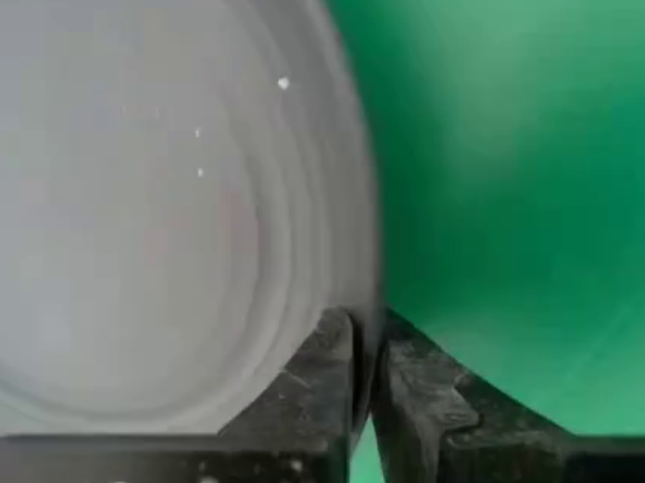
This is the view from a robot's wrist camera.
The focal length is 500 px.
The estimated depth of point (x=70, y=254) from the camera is 15 cm.
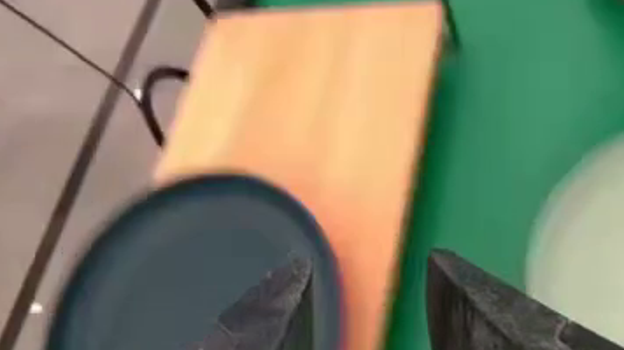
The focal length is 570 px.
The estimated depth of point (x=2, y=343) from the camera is 158 cm.
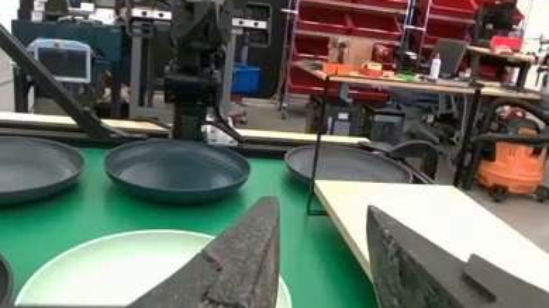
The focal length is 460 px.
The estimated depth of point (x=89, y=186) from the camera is 56 cm.
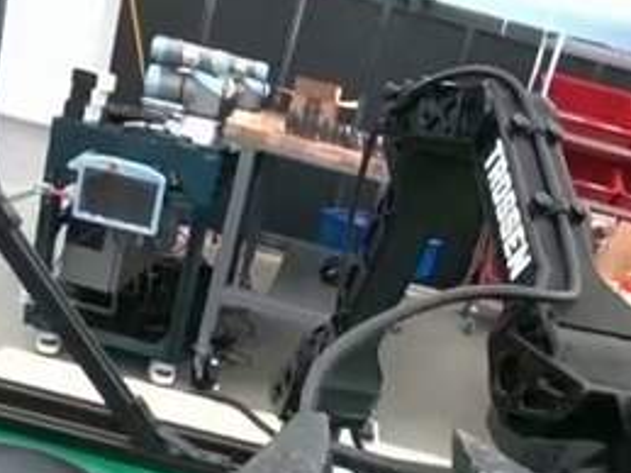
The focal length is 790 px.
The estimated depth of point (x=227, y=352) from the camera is 309 cm.
